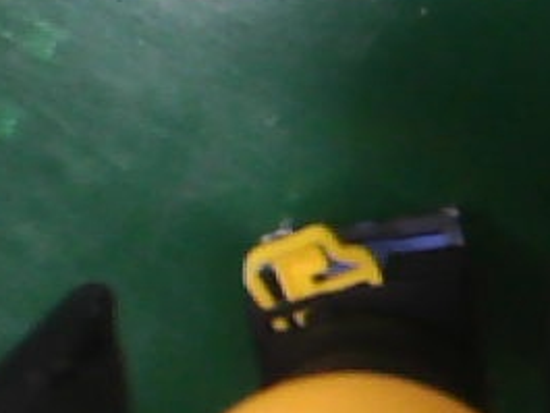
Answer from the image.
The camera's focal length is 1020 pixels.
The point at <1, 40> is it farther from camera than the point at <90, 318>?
yes
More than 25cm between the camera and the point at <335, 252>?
no
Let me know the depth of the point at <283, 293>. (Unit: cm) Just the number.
13.4
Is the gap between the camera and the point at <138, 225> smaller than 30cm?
yes
